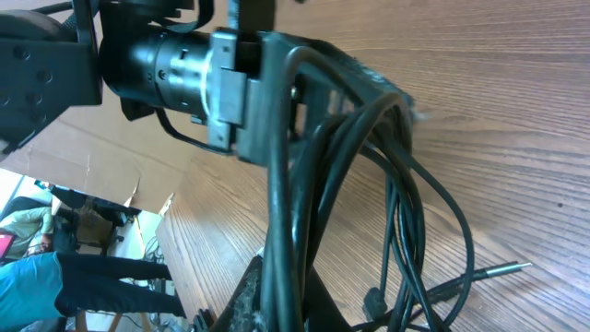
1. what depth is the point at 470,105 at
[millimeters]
372 mm
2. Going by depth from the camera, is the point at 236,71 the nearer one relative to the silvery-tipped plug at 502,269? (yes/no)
yes
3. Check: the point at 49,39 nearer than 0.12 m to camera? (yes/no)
no
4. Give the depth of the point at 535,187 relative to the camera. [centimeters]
29.5 cm
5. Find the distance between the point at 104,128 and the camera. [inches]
28.4 in
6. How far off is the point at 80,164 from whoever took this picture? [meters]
0.711 m
